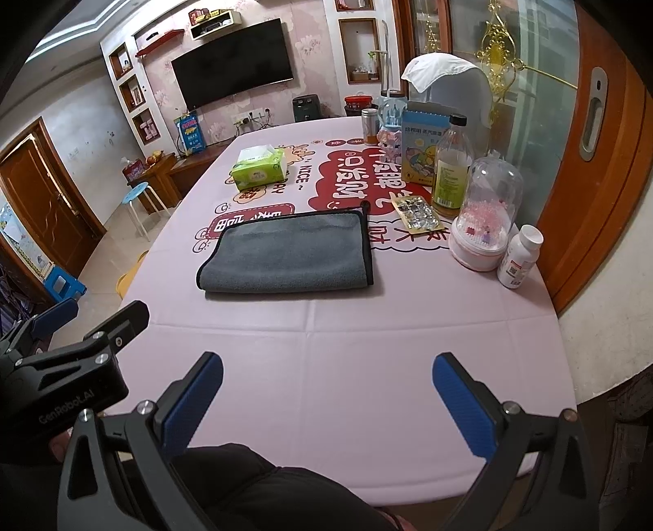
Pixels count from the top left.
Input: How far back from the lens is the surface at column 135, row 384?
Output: Approx. 318 millimeters.
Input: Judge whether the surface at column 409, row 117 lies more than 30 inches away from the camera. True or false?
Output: False.
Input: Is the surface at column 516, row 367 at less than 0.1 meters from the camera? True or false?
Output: False.
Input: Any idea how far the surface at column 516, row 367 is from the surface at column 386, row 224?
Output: Approx. 338 millimeters.
